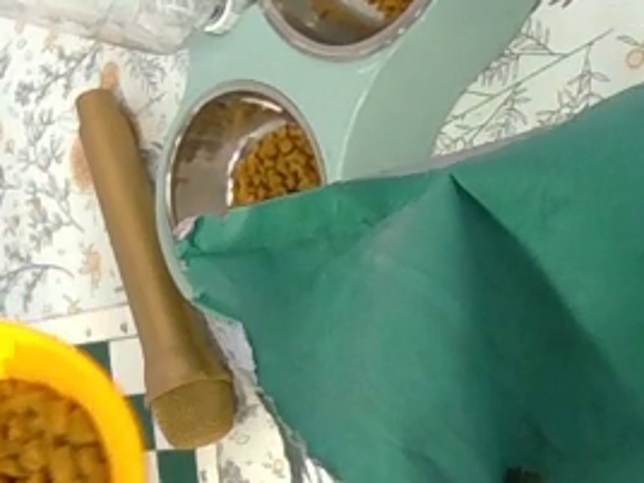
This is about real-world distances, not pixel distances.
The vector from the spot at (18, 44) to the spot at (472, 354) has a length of seven hundred seventeen millimetres.
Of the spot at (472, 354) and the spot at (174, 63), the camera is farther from the spot at (174, 63).
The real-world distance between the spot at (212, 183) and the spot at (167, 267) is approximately seventy millimetres.
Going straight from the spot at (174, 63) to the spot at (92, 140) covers seventy millimetres.
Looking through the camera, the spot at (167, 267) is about six hundred forty-seven millimetres away.
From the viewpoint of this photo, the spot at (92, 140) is six hundred eighty-seven millimetres away.
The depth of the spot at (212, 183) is six hundred seven millimetres.
